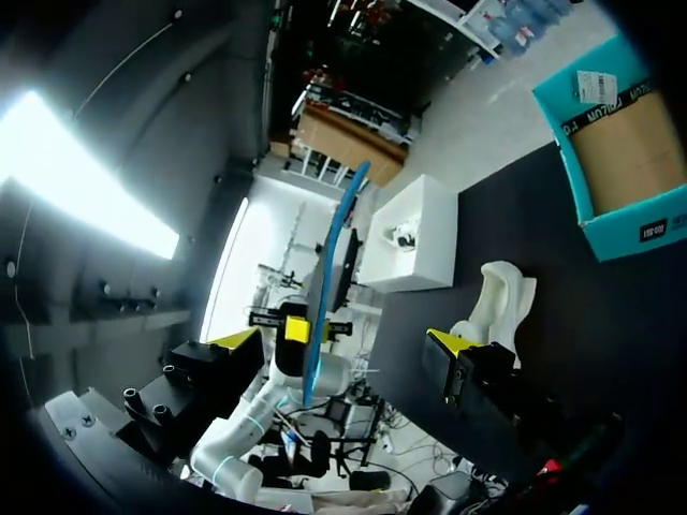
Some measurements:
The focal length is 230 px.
[request] Range to point (x=349, y=160)?
[reply] approx. 3.61 m
[request] Straight-line distance, point (x=267, y=153) to point (x=349, y=160)?
[reply] approx. 2.61 m
[request] Guess how far point (x=267, y=153) is from the lens.
[reply] approx. 5.04 m
